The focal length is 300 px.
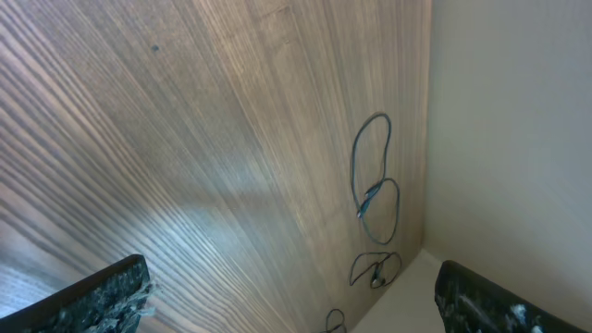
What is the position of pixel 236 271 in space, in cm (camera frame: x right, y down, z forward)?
(-9.4, 16.3, 46.9)

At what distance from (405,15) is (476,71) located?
16.9 cm

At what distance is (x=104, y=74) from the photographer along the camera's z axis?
0.25 metres

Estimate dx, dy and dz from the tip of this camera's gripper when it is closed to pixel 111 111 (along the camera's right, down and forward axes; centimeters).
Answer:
(-16.6, -8.4, 17.4)

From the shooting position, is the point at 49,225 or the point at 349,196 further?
the point at 349,196

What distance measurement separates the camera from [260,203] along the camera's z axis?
0.44 meters

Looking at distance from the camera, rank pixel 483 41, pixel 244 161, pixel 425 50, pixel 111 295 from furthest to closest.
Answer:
1. pixel 425 50
2. pixel 483 41
3. pixel 244 161
4. pixel 111 295

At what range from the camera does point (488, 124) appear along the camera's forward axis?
56.5 centimetres

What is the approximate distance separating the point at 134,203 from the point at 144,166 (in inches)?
1.71

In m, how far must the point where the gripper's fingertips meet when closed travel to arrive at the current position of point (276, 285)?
0.50

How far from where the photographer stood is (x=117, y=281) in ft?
0.26

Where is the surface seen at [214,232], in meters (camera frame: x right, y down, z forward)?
(-0.112, 0.088, 0.406)

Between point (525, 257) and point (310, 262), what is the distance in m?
0.53

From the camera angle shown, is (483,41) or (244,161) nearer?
(244,161)

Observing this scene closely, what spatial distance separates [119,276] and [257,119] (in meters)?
0.31

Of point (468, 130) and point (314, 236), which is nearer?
point (314, 236)

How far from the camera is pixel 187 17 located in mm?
276

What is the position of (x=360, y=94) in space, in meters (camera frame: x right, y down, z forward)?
(0.102, -0.117, 0.482)

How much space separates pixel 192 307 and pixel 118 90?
32.7 cm

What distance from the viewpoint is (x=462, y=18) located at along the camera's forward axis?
0.48 metres

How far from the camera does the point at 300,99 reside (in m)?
0.41

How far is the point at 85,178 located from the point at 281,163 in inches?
9.29

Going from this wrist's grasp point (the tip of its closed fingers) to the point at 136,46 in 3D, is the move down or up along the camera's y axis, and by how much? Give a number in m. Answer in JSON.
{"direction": "up", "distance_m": 0.139}

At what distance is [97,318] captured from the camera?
74mm

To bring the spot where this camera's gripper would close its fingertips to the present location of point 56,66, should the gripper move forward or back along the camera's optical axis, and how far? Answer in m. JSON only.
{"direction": "forward", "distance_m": 0.137}

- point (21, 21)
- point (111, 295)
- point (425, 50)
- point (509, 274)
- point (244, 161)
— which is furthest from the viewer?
point (509, 274)

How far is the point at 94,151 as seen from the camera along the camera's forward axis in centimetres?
27.3
